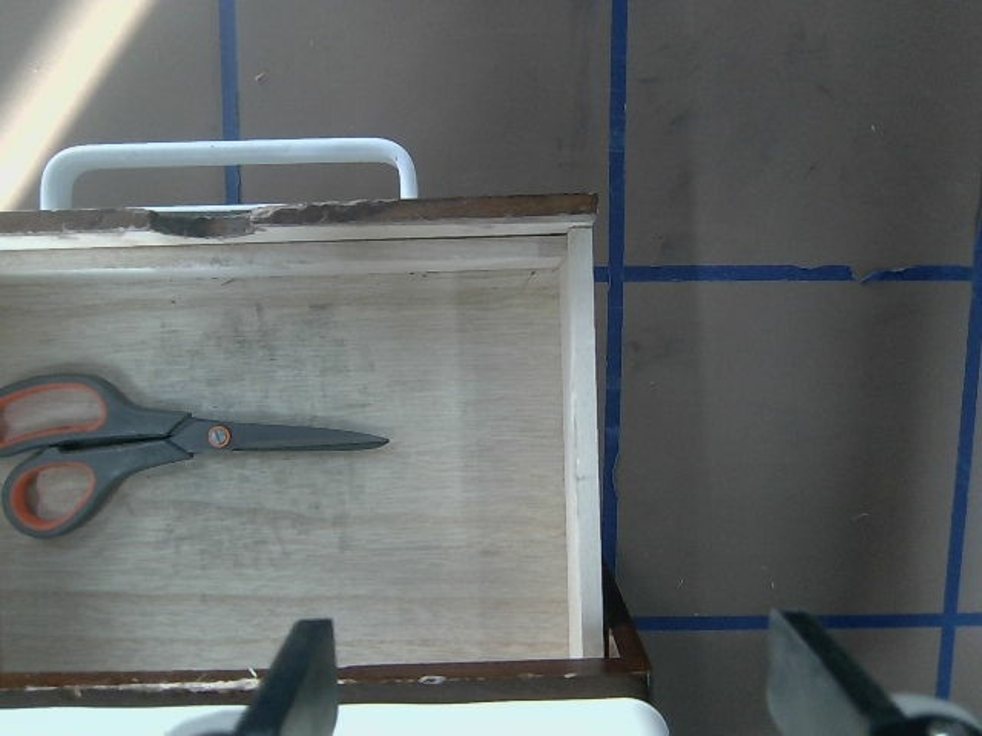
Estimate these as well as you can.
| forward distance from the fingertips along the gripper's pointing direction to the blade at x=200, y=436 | 7 inches. |
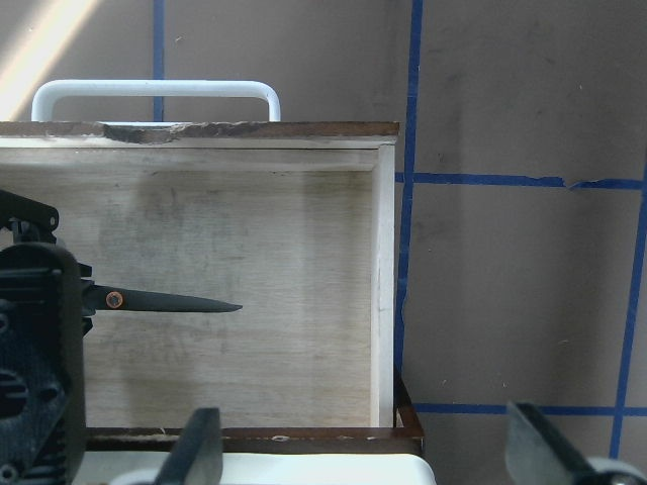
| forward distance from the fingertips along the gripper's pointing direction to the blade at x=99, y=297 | 5 inches. |
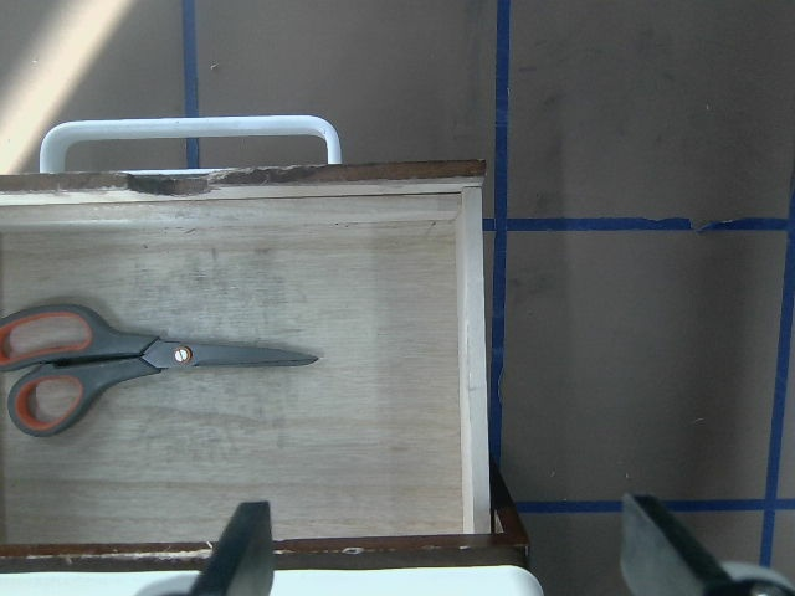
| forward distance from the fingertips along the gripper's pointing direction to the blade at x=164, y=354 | 7 inches. |
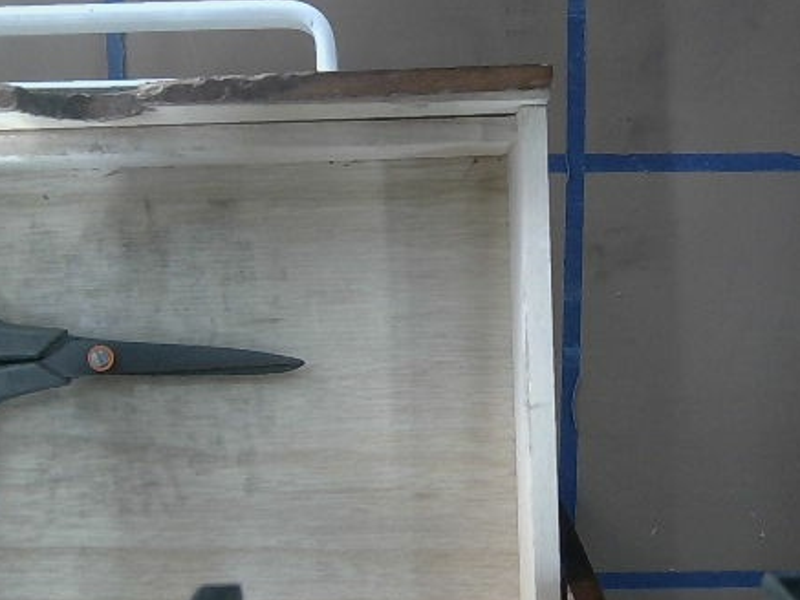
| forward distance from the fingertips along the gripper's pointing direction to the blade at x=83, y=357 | 7 inches. |
